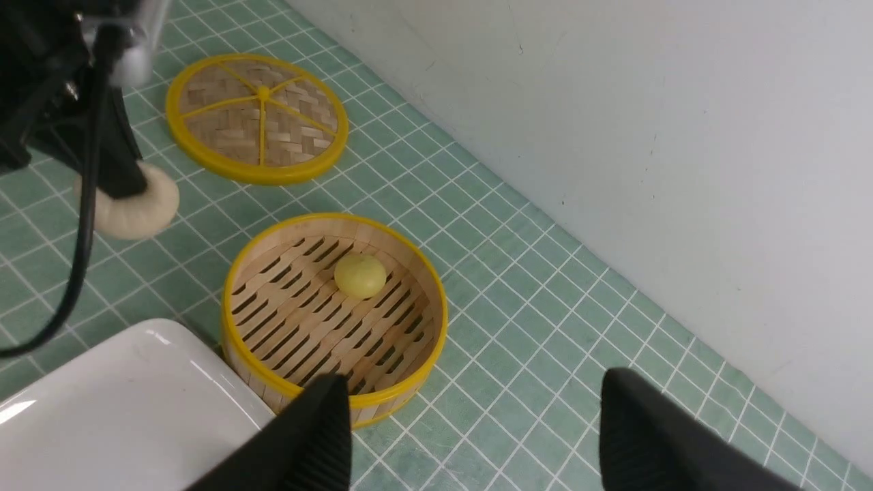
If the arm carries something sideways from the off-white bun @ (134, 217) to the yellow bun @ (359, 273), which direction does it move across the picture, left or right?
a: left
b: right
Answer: b
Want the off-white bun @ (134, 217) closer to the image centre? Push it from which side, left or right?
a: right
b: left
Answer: b
